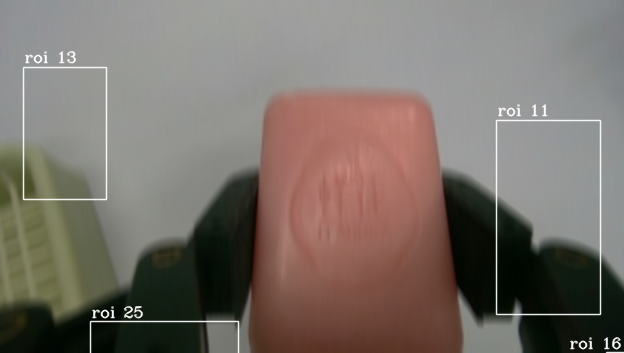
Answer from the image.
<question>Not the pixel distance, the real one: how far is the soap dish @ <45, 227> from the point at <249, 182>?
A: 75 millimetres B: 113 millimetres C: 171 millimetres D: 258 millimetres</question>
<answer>B: 113 millimetres</answer>
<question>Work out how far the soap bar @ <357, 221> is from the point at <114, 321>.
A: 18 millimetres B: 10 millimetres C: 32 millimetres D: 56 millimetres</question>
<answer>D: 56 millimetres</answer>
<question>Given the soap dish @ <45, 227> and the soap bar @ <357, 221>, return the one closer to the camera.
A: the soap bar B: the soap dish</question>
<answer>A: the soap bar</answer>
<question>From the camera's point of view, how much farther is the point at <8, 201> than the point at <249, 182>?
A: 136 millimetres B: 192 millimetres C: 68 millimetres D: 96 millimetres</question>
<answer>C: 68 millimetres</answer>
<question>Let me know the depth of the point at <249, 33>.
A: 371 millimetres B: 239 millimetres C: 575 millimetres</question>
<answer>B: 239 millimetres</answer>
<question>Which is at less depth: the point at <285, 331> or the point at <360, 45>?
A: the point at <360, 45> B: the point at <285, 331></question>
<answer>B: the point at <285, 331></answer>
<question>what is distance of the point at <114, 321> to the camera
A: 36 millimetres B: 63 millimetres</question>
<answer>B: 63 millimetres</answer>
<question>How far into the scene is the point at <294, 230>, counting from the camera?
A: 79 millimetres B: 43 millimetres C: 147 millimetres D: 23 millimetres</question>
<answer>A: 79 millimetres</answer>
